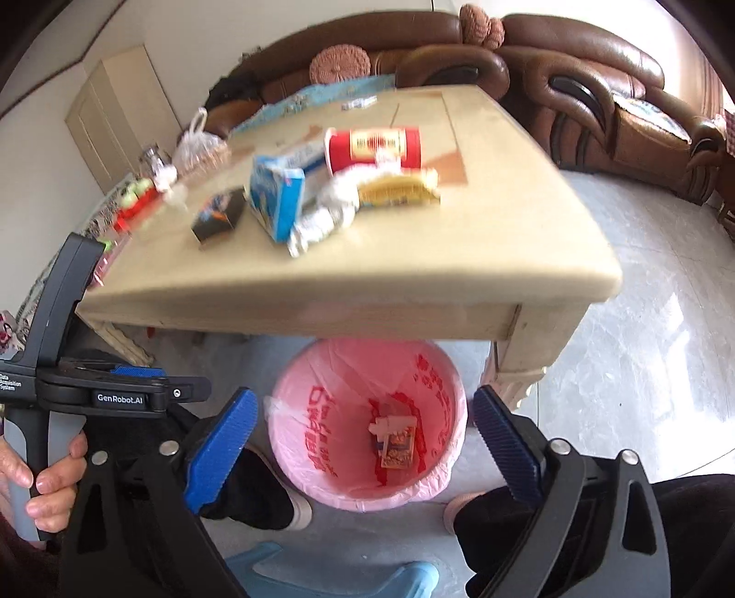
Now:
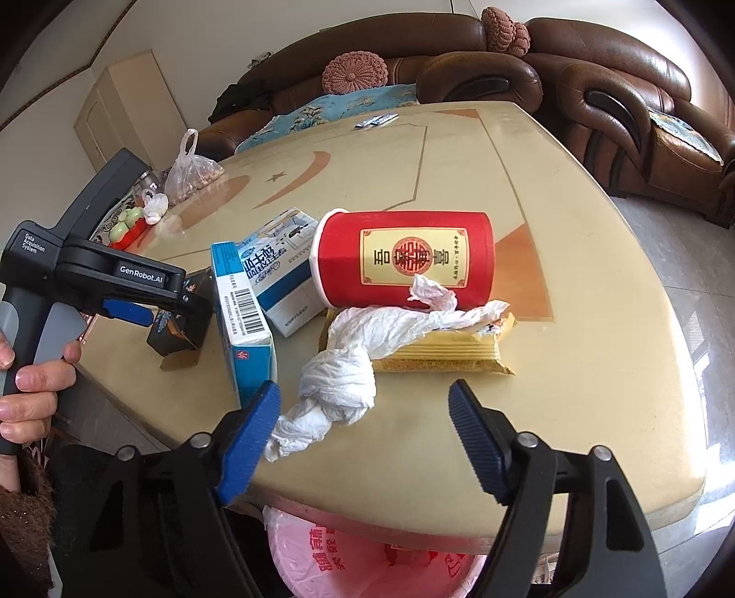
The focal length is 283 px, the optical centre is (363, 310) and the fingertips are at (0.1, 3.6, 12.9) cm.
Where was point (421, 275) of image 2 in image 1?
[381, 149]
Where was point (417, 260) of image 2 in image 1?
[379, 144]
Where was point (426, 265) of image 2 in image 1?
[384, 146]
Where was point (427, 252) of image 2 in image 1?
[384, 140]
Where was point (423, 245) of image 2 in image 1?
[381, 137]
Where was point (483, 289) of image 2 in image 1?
[416, 159]
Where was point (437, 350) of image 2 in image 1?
[391, 181]
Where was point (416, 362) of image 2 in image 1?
[381, 191]
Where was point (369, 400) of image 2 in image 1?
[356, 202]
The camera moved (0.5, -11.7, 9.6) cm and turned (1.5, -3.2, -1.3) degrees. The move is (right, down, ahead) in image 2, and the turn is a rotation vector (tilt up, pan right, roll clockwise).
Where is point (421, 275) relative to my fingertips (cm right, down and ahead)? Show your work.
Same point in image 1: (381, 149)
Lens distortion: too large to triangulate
Estimated depth ≈ 12.4 cm
Right of the camera = (x - centre x) · depth / focal length = (421 - 363) · 12.4 / 283 = 2.5 cm
Down from the camera = (y - centre y) · depth / focal length = (275 - 310) · 12.4 / 283 = -1.5 cm
Offset = (right, down, depth) - fingertips = (2.5, -1.5, 12.4) - (0.1, 3.6, 12.9) = (2.4, -5.1, -0.5) cm
Between the fingers? no
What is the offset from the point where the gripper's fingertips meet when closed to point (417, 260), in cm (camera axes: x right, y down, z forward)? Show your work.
Same point in image 1: (379, 144)
Lens distortion: too large to triangulate
Estimated depth ≈ 12.2 cm
Right of the camera = (x - centre x) · depth / focal length = (417 - 363) · 12.2 / 283 = 2.3 cm
Down from the camera = (y - centre y) · depth / focal length = (260 - 310) · 12.2 / 283 = -2.2 cm
Offset = (right, down, depth) - fingertips = (2.3, -2.2, 12.2) - (0.1, 3.6, 12.9) = (2.2, -5.8, -0.7) cm
Between the fingers? no
